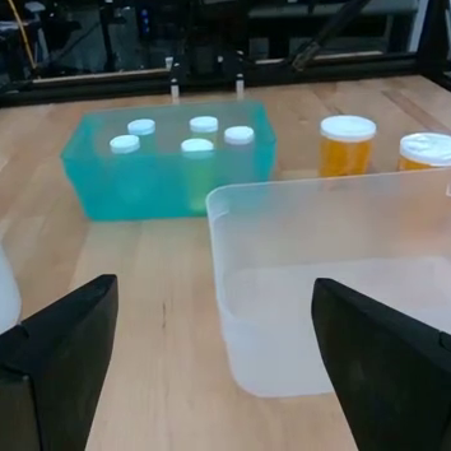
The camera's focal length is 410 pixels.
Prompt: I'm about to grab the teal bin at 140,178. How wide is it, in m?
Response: 0.183 m

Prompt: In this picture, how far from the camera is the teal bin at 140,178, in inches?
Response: 14.4 in

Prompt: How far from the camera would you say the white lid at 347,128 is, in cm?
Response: 36.3 cm

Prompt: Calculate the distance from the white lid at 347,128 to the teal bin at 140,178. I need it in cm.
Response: 18.8 cm

